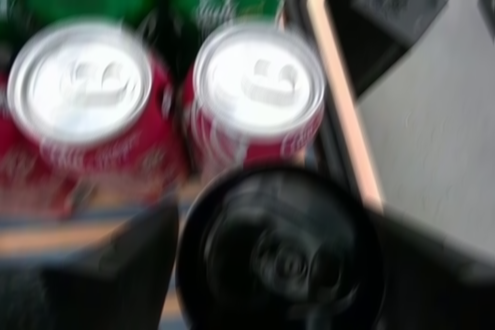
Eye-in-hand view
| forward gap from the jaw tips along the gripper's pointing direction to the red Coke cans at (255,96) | 3.0 centimeters. |
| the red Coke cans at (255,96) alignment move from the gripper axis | Left by 0.4 centimeters, up by 3.8 centimeters. |
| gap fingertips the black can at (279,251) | 3.2 centimeters. |
